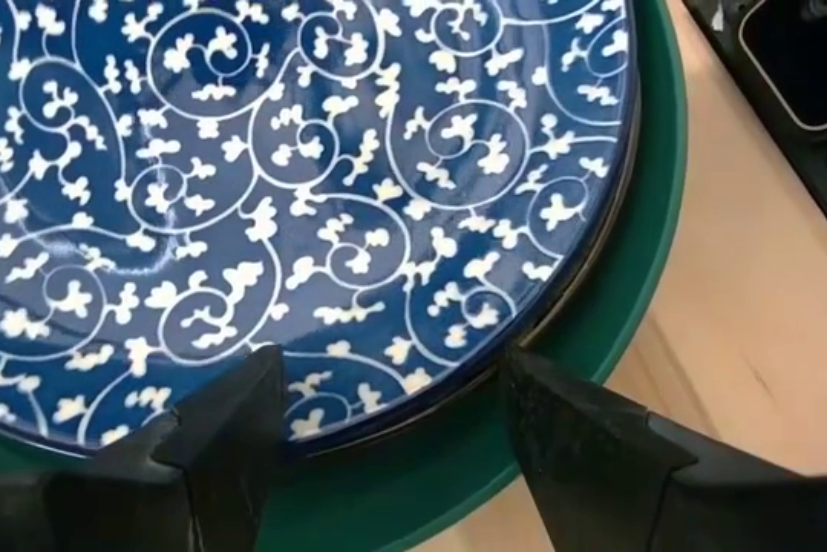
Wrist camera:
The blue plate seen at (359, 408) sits 1.6 cm from the gripper's fingertips.
